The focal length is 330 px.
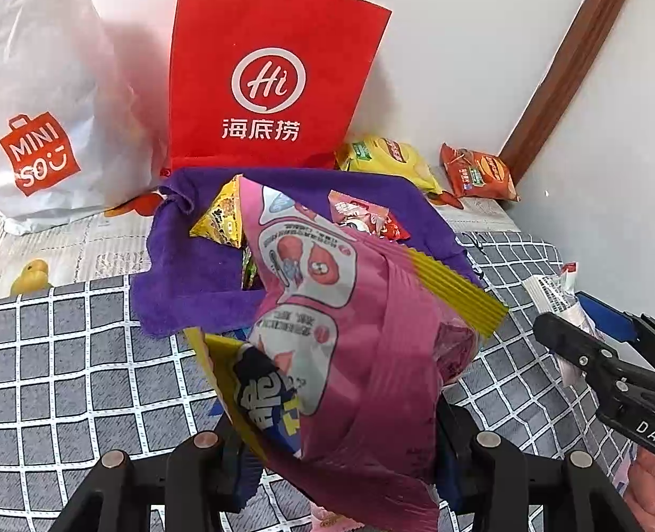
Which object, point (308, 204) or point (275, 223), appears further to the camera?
point (308, 204)

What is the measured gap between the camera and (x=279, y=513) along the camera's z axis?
7.06 inches

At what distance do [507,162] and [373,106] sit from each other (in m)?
0.38

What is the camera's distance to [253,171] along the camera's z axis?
0.40m

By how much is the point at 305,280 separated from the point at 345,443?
4.1 cm

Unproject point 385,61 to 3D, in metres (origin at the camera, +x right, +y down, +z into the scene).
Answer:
(0.086, -0.328, 0.440)

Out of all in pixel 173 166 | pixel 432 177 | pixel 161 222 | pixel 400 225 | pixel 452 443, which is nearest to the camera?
pixel 452 443

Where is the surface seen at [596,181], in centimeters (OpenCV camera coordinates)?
(53.8, -18.7, 48.0)

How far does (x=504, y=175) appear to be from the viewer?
60.9 centimetres

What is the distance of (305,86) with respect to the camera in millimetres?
341

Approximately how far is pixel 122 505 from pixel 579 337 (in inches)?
7.69

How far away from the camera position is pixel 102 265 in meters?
0.29

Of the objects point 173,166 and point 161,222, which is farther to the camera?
point 173,166

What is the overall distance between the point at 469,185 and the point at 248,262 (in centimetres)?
46.6

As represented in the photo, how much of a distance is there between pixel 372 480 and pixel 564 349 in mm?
128

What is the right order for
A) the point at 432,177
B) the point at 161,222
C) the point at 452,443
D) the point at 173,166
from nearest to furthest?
1. the point at 452,443
2. the point at 161,222
3. the point at 173,166
4. the point at 432,177

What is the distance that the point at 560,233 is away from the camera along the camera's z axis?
1.902ft

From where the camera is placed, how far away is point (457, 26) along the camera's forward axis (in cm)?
40.1

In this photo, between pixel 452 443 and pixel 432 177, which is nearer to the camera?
pixel 452 443

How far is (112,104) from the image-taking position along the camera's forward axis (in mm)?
262

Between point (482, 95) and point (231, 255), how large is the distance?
55.2cm

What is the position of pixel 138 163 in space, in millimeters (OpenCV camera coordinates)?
(-232, -130, 340)

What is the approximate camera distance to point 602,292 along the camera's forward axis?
488 millimetres
